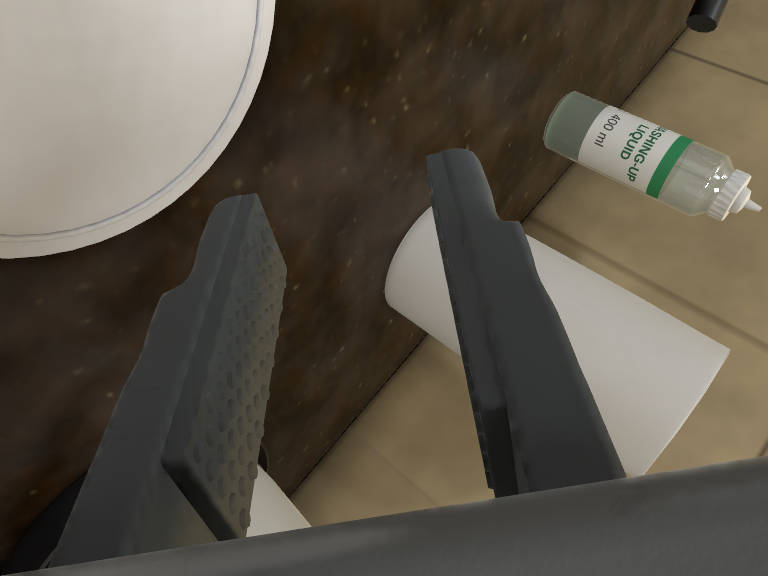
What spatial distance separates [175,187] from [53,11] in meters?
0.083

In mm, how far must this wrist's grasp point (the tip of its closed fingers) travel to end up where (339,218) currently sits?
238

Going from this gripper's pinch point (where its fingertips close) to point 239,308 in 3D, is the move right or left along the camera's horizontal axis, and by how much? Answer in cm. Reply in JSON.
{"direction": "left", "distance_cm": 1.8}

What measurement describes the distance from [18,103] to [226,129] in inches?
3.32

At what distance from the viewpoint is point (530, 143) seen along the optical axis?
0.555 meters

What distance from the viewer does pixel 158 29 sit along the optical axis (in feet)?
0.688

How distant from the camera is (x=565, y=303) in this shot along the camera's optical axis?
40.7cm

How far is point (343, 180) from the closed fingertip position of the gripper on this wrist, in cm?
22.2

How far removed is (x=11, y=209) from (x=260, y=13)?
0.119 meters

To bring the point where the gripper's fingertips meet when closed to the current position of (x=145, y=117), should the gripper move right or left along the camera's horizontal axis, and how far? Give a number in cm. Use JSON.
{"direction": "left", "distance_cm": 8.2}

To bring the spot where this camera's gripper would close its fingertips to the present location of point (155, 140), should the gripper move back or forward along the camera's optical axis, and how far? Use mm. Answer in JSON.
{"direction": "forward", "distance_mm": 88}

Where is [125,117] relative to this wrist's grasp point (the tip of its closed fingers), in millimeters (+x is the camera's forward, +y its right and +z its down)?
(74, -87, -39)

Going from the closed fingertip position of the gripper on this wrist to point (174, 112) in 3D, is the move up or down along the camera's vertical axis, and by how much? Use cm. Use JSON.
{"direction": "up", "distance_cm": 4.5}

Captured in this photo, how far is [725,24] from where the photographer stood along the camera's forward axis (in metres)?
0.735

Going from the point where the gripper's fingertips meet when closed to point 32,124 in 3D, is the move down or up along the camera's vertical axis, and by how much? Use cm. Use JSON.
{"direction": "up", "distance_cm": 3.0}

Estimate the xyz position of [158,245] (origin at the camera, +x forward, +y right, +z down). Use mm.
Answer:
(278, -106, -20)

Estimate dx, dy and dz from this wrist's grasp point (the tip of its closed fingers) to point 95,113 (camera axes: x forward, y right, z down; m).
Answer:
(0.064, -0.094, -0.038)

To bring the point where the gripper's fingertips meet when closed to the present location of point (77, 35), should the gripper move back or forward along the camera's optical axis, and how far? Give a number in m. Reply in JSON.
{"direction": "forward", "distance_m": 0.046}

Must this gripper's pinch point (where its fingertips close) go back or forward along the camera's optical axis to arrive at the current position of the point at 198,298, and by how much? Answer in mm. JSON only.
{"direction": "back", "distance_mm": 44}

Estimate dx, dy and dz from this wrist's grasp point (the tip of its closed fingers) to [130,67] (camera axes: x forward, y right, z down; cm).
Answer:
(6.5, -8.2, -5.4)
